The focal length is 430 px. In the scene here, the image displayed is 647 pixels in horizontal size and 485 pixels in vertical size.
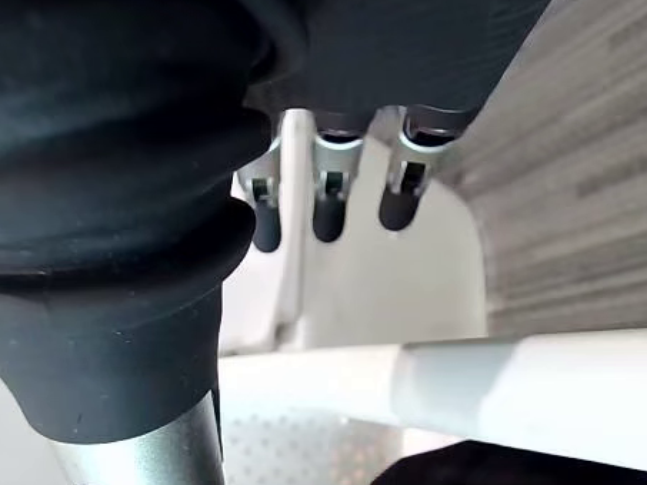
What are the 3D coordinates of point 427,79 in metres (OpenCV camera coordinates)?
(0.016, -0.025, 0.071)

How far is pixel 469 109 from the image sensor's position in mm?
90

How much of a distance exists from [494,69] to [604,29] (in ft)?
2.466

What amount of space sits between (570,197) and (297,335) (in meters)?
0.460

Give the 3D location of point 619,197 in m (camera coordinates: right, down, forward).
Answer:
(0.398, -0.059, 0.602)

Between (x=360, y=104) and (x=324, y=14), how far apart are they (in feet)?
0.073

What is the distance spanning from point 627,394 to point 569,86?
72.4 cm

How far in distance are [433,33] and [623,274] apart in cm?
64.4

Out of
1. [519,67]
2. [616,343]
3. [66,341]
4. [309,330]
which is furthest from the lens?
[519,67]

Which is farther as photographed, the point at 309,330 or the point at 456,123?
the point at 309,330

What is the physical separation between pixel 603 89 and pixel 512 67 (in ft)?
0.622

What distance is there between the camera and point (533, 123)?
74.5 centimetres

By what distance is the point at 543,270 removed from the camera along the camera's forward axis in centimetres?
67.9

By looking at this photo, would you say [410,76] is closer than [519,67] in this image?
Yes

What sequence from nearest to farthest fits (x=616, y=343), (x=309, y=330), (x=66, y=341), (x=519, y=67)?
(x=66, y=341)
(x=616, y=343)
(x=309, y=330)
(x=519, y=67)

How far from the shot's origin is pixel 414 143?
0.135 meters

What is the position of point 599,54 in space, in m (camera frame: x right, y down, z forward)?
(0.397, -0.268, 0.666)

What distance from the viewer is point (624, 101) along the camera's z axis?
2.035 ft

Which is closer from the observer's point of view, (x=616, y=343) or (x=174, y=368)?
(x=174, y=368)

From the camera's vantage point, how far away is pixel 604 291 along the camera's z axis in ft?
1.941

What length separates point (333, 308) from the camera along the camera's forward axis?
553 millimetres

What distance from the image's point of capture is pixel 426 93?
0.075 metres

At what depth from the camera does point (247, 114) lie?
0.052 metres
